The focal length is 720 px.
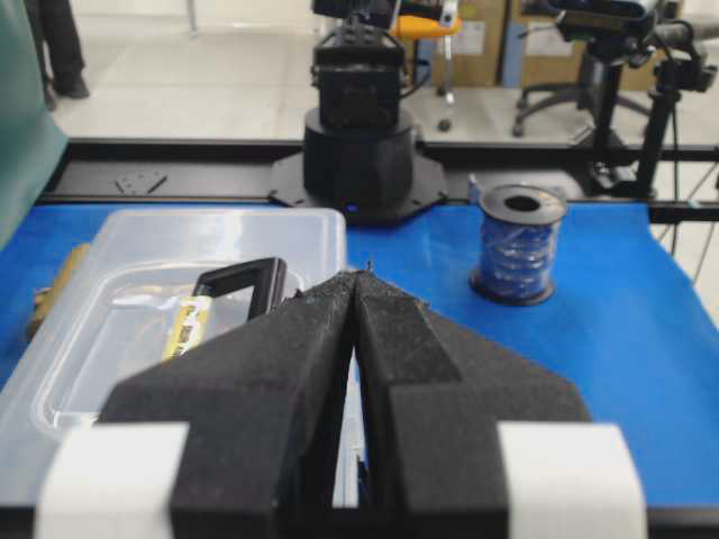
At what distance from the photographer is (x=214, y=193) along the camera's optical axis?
839 millimetres

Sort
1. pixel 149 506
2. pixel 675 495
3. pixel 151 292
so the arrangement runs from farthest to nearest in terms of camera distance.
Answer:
pixel 151 292 → pixel 675 495 → pixel 149 506

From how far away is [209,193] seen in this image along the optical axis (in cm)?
83.9

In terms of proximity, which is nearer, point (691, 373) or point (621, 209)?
point (691, 373)

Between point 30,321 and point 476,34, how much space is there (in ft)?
10.031

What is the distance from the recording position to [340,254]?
0.466 meters

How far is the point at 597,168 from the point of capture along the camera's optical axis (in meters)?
0.919

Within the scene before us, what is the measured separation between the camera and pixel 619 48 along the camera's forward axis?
0.707 meters

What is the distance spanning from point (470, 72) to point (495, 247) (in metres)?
2.927

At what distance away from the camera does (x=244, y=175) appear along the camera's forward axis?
88.4 centimetres

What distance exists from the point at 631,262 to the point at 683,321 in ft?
0.338

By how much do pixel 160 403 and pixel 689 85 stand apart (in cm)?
84.2

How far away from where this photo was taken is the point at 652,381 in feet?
0.312

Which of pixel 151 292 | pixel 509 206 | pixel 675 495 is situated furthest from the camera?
pixel 509 206

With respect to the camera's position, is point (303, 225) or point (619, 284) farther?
point (619, 284)

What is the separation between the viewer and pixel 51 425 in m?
0.094

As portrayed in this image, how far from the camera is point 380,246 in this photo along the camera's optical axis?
73.8 cm

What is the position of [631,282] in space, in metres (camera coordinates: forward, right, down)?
(0.686, 0.274, 0.017)

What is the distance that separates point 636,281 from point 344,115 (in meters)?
0.343

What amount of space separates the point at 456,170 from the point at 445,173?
0.072 ft

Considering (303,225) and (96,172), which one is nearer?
(303,225)

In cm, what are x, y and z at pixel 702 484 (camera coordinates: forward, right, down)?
(8.7, 4.4, 2.7)

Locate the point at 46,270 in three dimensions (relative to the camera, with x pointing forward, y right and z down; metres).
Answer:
(0.692, -0.291, 0.005)
